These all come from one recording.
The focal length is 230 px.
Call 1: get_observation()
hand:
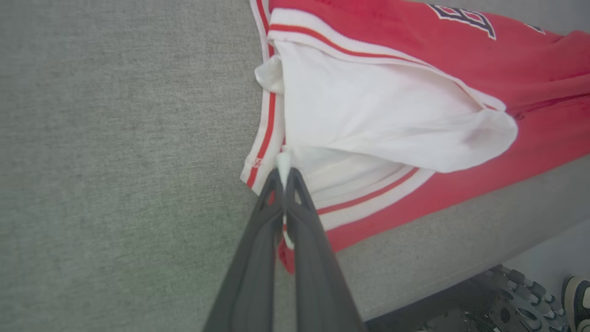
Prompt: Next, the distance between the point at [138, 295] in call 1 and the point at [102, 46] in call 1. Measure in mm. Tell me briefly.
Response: approx 141 mm

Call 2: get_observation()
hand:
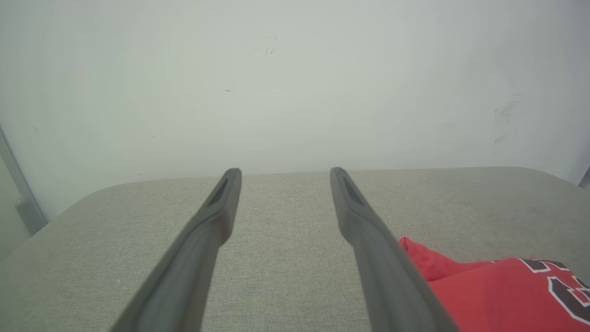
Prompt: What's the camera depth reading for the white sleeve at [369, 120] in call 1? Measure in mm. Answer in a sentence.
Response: The depth is 133 mm.

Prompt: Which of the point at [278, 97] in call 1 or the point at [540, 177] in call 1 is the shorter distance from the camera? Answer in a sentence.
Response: The point at [278, 97] in call 1 sits closer.

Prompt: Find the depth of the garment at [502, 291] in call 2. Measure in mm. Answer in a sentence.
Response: It's about 188 mm away.

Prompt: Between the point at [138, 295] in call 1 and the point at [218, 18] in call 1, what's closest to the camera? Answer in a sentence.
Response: That would be the point at [138, 295] in call 1.

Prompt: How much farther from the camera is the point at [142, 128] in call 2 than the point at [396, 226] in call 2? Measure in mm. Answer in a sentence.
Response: The gap is 263 mm.

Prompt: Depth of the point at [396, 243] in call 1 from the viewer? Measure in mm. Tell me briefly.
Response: Around 155 mm.

